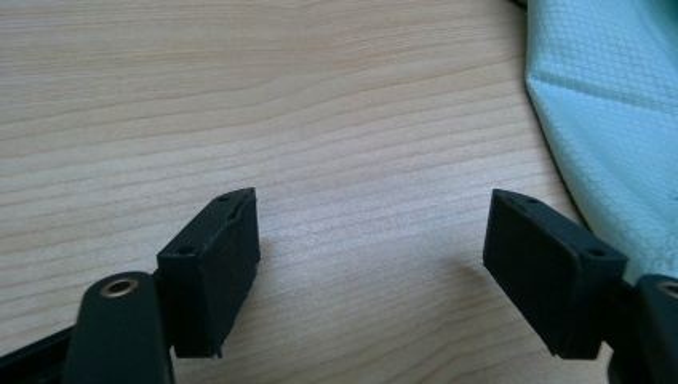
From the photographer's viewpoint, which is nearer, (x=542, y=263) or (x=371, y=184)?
(x=542, y=263)

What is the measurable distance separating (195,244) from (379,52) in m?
0.126

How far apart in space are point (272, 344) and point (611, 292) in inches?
3.07

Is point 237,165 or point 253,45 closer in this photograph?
point 237,165

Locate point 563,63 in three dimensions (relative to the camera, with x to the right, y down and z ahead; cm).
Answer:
(9.6, -5.5, 14.7)

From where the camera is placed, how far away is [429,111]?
14.0 cm

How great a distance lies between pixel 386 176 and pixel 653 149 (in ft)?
0.348

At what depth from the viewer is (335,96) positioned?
0.141 meters

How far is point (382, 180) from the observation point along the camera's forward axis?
0.122 metres

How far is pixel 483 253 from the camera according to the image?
0.347ft

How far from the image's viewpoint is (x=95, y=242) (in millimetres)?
105

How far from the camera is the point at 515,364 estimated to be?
9.4 centimetres

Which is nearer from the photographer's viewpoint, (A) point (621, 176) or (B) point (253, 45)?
(A) point (621, 176)

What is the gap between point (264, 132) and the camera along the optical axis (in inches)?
5.12

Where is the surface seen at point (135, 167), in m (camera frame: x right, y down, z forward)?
(-0.070, -0.009, 0.119)

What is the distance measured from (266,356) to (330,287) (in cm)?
2.5

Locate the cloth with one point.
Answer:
(614, 103)

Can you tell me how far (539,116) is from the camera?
14.1cm
